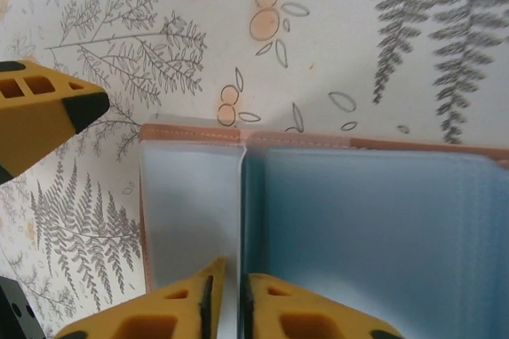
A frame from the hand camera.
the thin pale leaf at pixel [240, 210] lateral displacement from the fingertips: 0.005m right
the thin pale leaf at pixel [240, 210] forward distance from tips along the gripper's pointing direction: 0.040m
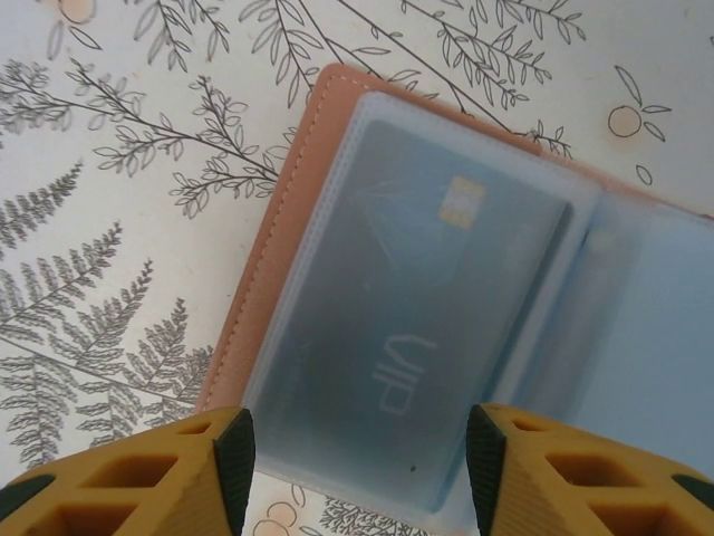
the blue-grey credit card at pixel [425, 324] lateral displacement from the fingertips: 0.016m right
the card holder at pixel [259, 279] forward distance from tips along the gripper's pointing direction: 0.033m
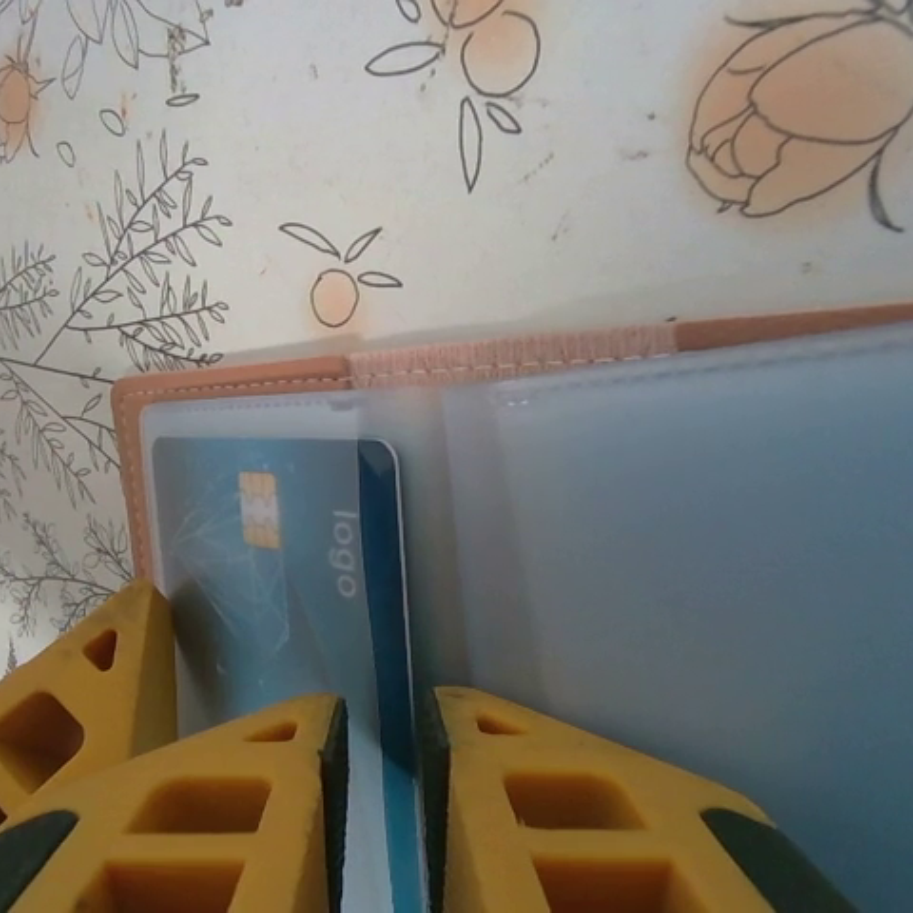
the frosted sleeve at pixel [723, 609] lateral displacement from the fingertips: 0.035m right
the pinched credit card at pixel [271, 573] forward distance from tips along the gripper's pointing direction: 0.022m
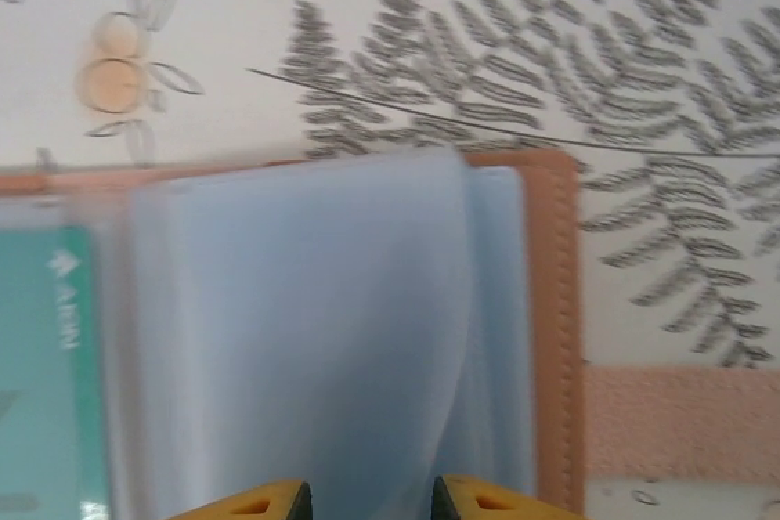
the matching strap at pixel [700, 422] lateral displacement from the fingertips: 0.064m right
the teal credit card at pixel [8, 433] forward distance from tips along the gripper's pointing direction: 0.014m
